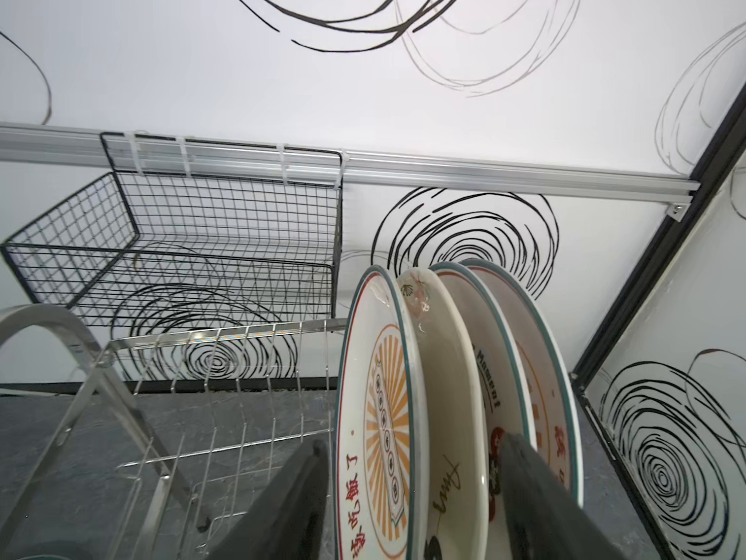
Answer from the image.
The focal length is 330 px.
Swinging the camera left or right: which one points it more away from the dish rack at (174, 484)?
=> right
To move the dish rack at (174, 484) toward the middle of the image, do I slide it right or left?
=> right
